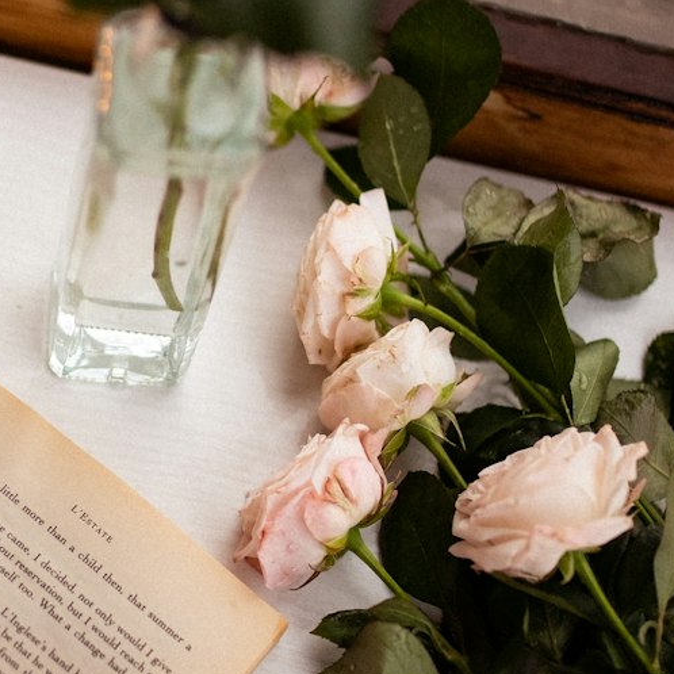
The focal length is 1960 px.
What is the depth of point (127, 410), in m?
0.58
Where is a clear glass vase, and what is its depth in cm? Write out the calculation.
Position in the image: (156, 199)
Edges: (107, 382), (192, 41)
Apparent size = sqrt((192 - 107)^2 + (382 - 41)^2) = 351 px
True size ≈ 9.0 cm
Depth = focal length * true size / apparent size = 1960 * 9.0 / 351 = 50.3 cm
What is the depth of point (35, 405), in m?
0.57
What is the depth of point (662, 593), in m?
0.51
